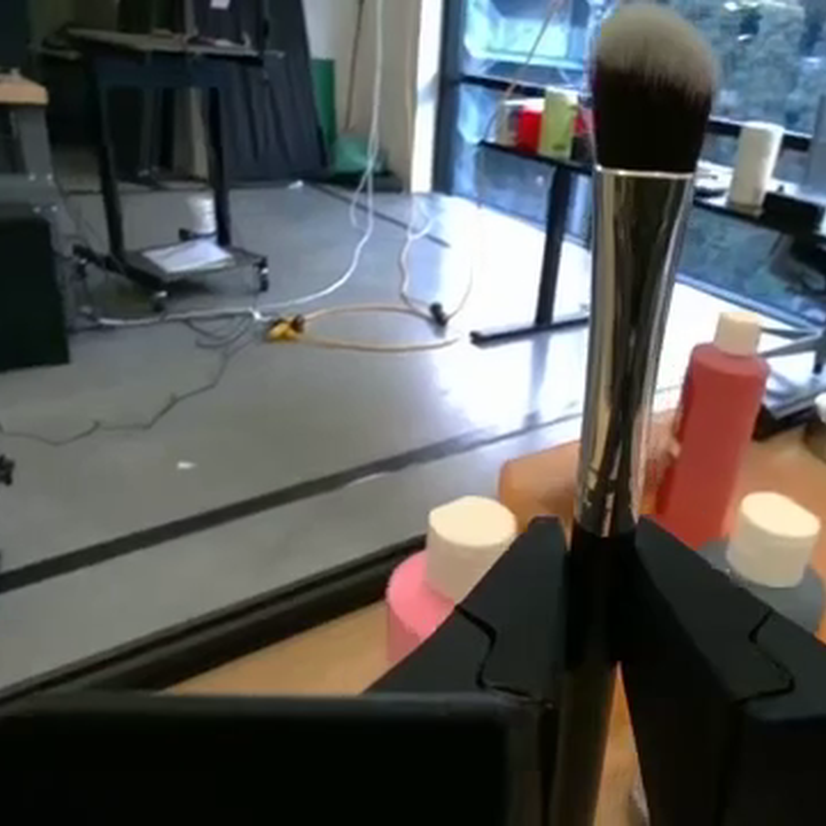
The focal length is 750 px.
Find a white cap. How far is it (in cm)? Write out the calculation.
Pixel: (776, 531)
Edges: (758, 583), (786, 498)
Size in pixels = √((786 - 758)² + (583 - 498)²) = 89 px
Actual size ≈ 3.2 cm
Distance = focal length × actual size / size in pixels = 750 × 3.2 / 89 = 27.0 cm
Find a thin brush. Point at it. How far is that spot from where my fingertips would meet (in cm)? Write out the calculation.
Where the fingertips would meet: at (585, 550), depth ≈ 11.0 cm
Thin brush: at (655, 67), depth ≈ 6.9 cm
Ahead = object depth - fingertip depth = 6.9 - 11.0 = -4.1 cm
Right of the fingertips ≈ 0.3 cm
Down from the fingertips ≈ -5.2 cm
Distance = √(ahead² + right² + down²) = √((-4.1)² + 0.3² + (-5.2)²) = 6.6 cm
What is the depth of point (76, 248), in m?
2.908
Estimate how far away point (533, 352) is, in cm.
302.1
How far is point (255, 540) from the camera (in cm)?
176.0
